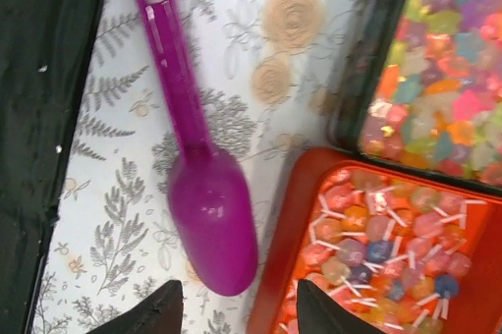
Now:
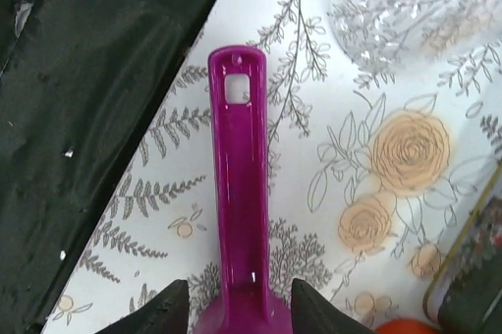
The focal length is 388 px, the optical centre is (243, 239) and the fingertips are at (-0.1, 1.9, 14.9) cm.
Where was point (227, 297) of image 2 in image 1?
[183, 149]
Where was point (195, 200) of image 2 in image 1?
[145, 86]
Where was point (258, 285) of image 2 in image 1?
[204, 142]
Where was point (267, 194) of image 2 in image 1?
[195, 73]
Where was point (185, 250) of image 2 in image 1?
[146, 125]
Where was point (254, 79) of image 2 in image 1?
out of view
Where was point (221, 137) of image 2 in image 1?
[151, 32]
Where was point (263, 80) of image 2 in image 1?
out of view
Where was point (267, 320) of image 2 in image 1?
[214, 159]
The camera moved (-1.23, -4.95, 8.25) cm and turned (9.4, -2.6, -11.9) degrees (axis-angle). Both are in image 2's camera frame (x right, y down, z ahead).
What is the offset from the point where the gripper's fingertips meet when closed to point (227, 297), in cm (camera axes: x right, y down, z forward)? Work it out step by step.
Match in image 1: (183, 149)
Lens distortion: small
Without the rotation = (183, 149) rotated by (-9.4, 2.6, 11.9) degrees = (215, 206)
Parallax in y = 206 - 297 = -91 px
Pixels from centre = 206 - 239 = -33 px
Depth = (focal length * move down - pixels from centre * move ahead) / parallax = (388 * (-4.95) - (-33) * 8.25) / (-91) = (-1920.6 - (-272.25)) / (-91) = -1648.35 / (-91) = 18.1 cm
Right of the camera = (x - centre x) * depth / focal length = (227 - 243) * 18.1 / 388 = -0.7 cm
Down from the camera = (y - centre y) * depth / focal length = (297 - 239) * 18.1 / 388 = 2.7 cm
From the fingertips = (right, down, depth) - fingertips = (-0.7, 2.7, 18.1) - (-0.1, 1.9, 14.9) = (-0.6, 0.8, 3.2) cm
Is that point where the fingertips would close? no
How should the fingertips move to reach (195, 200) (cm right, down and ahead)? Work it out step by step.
Match in image 1: (145, 86)
Lens distortion: small
Without the rotation = (145, 86) rotated by (-9.4, 2.6, 11.9) degrees = (193, 142)
Parallax in y = 142 - 200 = -58 px
Pixels from centre = 142 - 239 = -97 px
Depth = (focal length * move down - pixels from centre * move ahead) / parallax = (388 * (-4.95) - (-97) * 8.25) / (-58) = (-1920.6 - (-800.25)) / (-58) = -1120.35 / (-58) = 19.3 cm
Right of the camera = (x - centre x) * depth / focal length = (195 - 243) * 19.3 / 388 = -2.4 cm
Down from the camera = (y - centre y) * depth / focal length = (200 - 239) * 19.3 / 388 = -1.9 cm
From the fingertips = (right, down, depth) - fingertips = (-2.4, -1.9, 19.3) - (-0.1, 1.9, 14.9) = (-2.3, -3.8, 4.4) cm
Is that point where the fingertips would close? no
